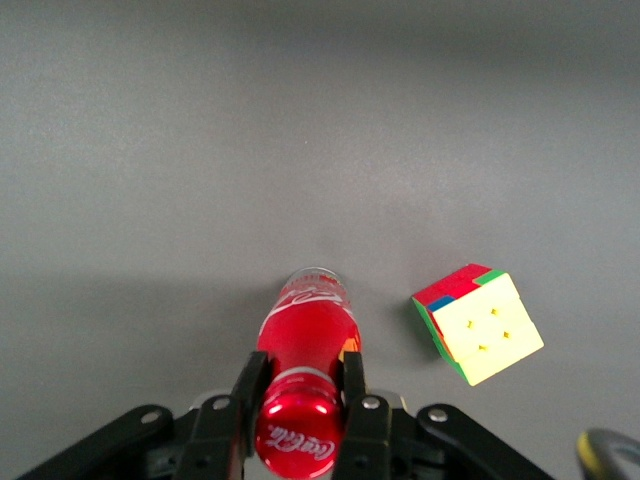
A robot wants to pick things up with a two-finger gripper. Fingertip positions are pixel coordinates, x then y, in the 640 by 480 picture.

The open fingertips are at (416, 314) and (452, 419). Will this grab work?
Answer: No

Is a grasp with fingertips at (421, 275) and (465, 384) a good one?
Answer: Yes

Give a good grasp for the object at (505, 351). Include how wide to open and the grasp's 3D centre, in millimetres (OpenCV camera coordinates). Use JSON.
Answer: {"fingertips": [[410, 330], [509, 270]], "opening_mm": 84, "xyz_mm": [97, 43, 276]}

